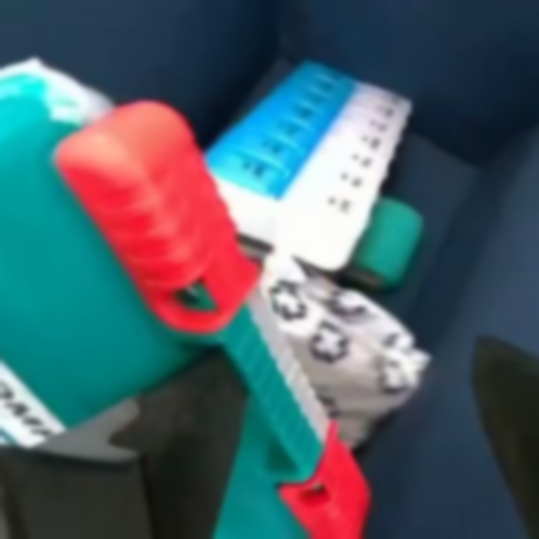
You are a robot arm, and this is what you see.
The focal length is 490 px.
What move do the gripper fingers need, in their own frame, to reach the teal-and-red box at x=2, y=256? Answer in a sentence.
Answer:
Relative to the gripper's fingertips, the teal-and-red box at x=2, y=256 is positioned 5.7 centimetres to the left, 3.3 centimetres up and 2.9 centimetres back.
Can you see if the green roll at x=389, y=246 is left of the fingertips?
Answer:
no
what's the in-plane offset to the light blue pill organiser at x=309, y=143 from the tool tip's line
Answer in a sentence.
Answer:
For a straight-on approach to the light blue pill organiser at x=309, y=143, shift the end effector 1.7 centimetres to the left and 3.1 centimetres up.
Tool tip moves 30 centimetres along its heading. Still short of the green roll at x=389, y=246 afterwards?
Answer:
no
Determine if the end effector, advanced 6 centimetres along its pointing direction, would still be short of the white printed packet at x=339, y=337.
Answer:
yes
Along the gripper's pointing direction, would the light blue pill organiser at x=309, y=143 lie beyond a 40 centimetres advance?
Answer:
no
